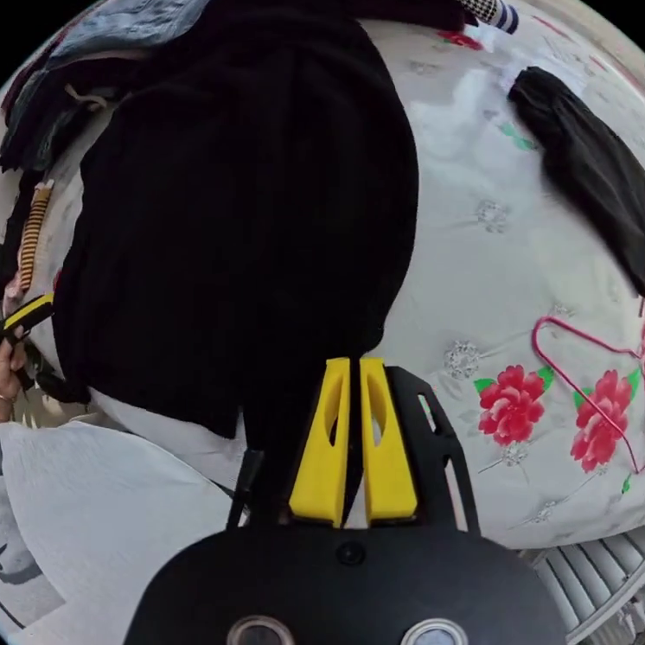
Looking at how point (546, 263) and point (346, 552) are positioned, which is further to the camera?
point (546, 263)

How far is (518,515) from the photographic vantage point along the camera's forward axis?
0.640ft

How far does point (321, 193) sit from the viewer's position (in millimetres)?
246

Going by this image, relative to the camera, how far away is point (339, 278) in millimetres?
250

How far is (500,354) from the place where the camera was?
222mm

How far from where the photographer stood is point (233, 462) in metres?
0.275

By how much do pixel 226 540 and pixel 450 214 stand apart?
0.306 metres

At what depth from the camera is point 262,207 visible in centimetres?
25.1

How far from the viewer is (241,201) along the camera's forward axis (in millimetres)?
251

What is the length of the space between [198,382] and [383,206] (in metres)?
0.292

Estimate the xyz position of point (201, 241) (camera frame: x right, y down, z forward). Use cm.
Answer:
(-13.8, -9.6, 25.8)

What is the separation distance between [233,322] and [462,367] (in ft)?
0.836

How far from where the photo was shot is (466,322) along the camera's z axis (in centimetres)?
23.0

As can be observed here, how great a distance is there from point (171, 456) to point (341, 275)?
34.6 cm

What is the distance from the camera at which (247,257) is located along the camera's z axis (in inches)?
10.04

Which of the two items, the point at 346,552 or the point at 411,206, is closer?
the point at 346,552

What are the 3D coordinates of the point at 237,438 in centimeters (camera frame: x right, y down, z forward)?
(-11.1, 14.3, 27.2)

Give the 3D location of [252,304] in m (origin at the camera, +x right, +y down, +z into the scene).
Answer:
(-0.076, -0.020, 0.258)

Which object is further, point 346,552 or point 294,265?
point 294,265

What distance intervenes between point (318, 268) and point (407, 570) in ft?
0.809

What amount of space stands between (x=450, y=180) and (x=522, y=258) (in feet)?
0.397
